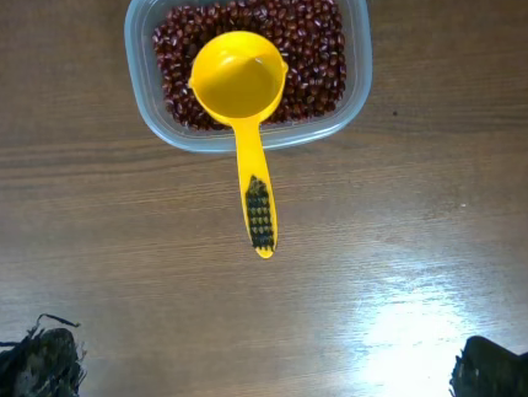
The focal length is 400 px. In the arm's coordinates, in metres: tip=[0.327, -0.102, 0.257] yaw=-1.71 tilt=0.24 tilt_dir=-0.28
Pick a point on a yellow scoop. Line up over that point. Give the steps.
Yellow scoop: pixel (241, 68)
Going straight down, the gripper lands at: (264, 211)
Offset right in the picture ≈ -0.016 m
Offset up in the picture ≈ 0.096 m
Picture right, in the arm's axes = (cos(yaw), sin(yaw)) = (cos(-1.71), sin(-1.71)) = (-0.139, -0.990)
Picture up, in the arm's axes = (-sin(yaw), cos(yaw)) = (0.990, -0.139)
Move = offset right × picture right + offset up × picture up = -0.016 × (-0.139, -0.990) + 0.096 × (0.990, -0.139) = (0.097, 0.002) m
Goal = tip + move = (0.327, -0.102) + (0.097, 0.002) = (0.424, -0.100) m
Length of the move = √(0.097² + 0.002²) = 0.097 m
Lined up before moving (within 0.02 m)? 0.097 ≥ 0.02, so no
